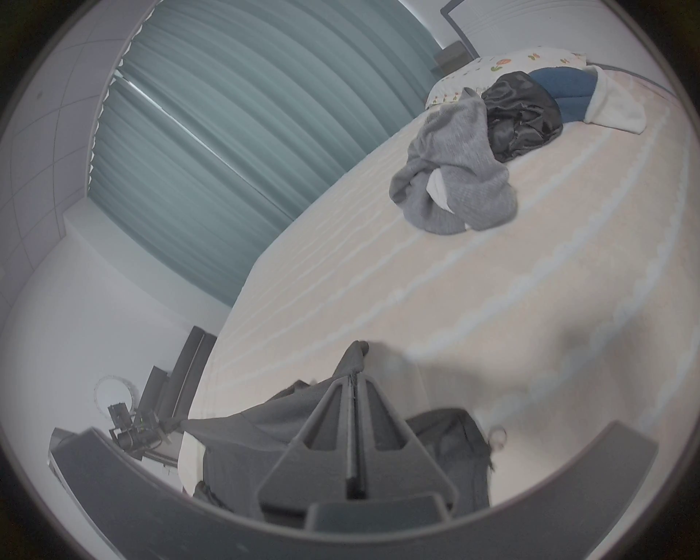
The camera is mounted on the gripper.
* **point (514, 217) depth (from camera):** 16 centimetres
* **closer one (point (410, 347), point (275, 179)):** point (410, 347)
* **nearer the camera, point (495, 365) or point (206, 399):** point (495, 365)
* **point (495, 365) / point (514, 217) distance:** 16 centimetres
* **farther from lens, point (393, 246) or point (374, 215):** point (374, 215)
